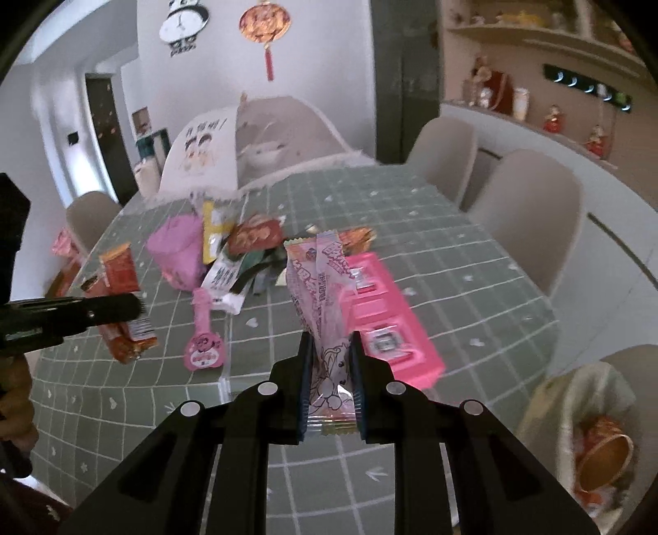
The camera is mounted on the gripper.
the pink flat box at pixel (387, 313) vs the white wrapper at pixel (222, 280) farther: the white wrapper
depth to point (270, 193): 56.0 cm
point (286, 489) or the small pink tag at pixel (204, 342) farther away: the small pink tag at pixel (204, 342)
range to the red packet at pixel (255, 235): 33.0 cm
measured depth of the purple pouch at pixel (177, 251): 27.1 cm
